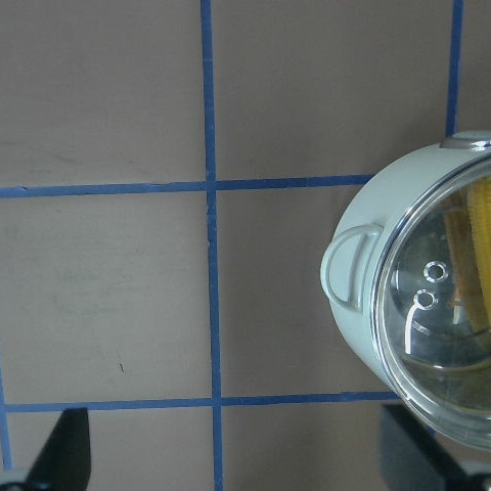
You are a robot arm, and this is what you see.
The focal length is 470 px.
Find the distance between the lid at x=446, y=283 and the camera.
[A] 446 mm [B] 889 mm [C] 3531 mm [D] 1772 mm
[A] 446 mm
The lid at x=446, y=283 left of the gripper?
[A] No [B] Yes
[A] No
